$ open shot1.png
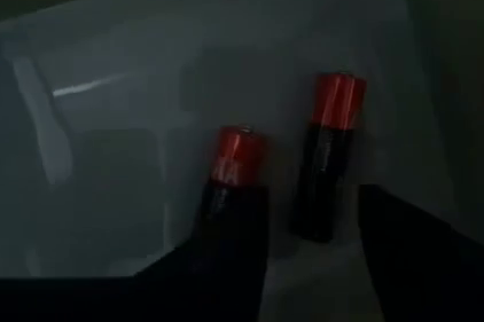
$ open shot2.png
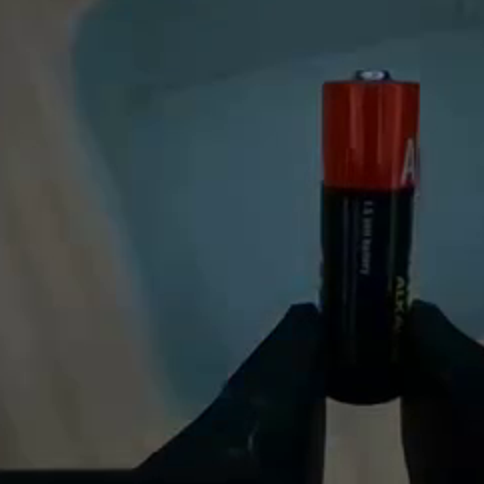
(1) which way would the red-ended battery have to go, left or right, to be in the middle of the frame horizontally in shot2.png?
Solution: left
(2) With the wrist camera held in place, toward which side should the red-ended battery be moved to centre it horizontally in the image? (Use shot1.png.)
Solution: left
